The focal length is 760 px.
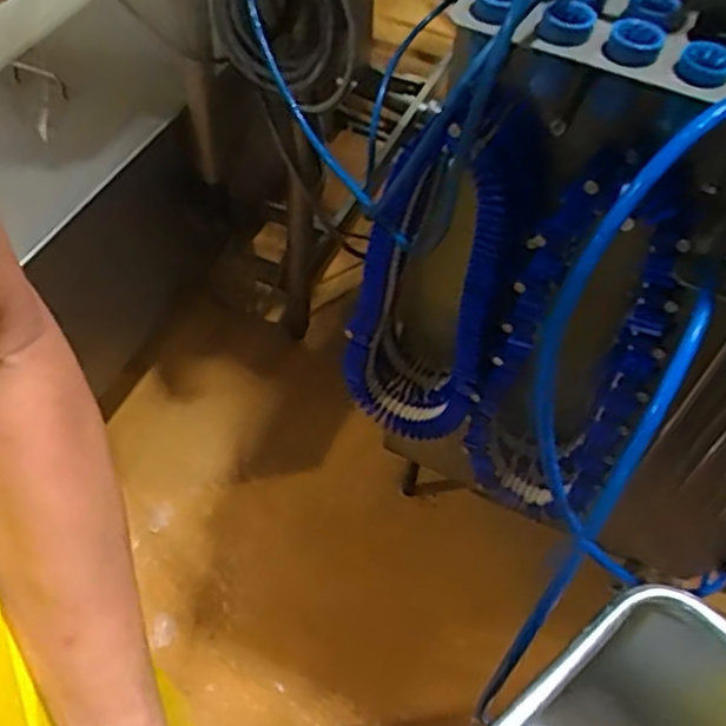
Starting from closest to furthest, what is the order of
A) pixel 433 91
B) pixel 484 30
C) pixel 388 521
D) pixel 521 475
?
1. pixel 484 30
2. pixel 521 475
3. pixel 388 521
4. pixel 433 91

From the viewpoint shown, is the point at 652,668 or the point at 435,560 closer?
the point at 652,668

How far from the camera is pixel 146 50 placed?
118.3 cm

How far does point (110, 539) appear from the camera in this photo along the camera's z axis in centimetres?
37.4

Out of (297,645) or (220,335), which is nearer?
(297,645)

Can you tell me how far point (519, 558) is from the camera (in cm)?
137.0

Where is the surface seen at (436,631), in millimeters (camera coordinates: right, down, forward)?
(128, 466, 1319)

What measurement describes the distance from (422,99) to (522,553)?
1.27 meters

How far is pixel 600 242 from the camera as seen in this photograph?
0.50 metres

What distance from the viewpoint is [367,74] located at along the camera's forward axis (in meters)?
2.12

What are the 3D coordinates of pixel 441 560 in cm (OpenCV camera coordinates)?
(14.4, 36.2, 139.3)

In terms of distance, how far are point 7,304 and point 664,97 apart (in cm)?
44.3

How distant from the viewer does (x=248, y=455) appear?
1.51 metres

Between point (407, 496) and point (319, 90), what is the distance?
0.76 m

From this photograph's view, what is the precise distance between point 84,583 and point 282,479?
1138mm

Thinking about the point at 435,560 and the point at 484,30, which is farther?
the point at 435,560

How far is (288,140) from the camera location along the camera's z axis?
4.158 feet

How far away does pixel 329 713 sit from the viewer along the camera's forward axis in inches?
48.88

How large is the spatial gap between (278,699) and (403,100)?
153.8 centimetres

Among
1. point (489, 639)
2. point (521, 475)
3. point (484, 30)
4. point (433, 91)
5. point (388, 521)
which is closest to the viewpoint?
point (484, 30)

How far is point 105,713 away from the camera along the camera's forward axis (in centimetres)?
37.0

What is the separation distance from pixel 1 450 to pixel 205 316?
1.35 m

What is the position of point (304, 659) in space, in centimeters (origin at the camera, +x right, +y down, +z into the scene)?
(-9.9, 50.4, 129.1)
